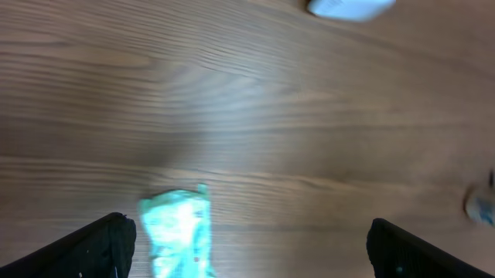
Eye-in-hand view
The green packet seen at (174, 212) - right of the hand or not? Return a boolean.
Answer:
False
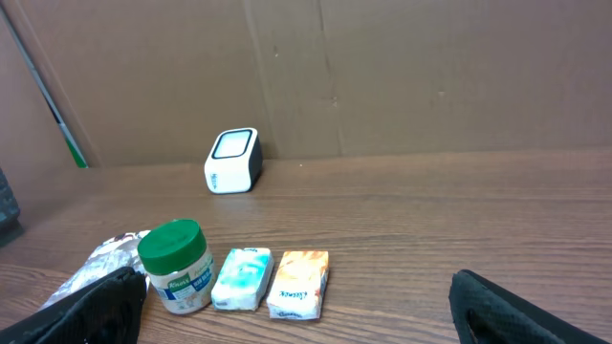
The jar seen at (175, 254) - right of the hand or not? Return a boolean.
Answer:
False
